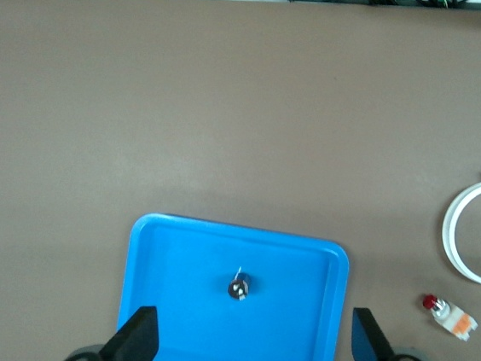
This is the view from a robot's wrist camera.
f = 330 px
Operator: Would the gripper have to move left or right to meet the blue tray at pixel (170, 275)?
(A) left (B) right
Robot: (A) left
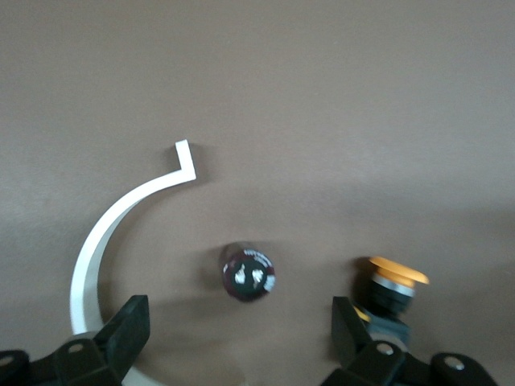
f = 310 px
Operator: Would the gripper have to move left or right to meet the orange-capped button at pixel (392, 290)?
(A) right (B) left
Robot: (A) right
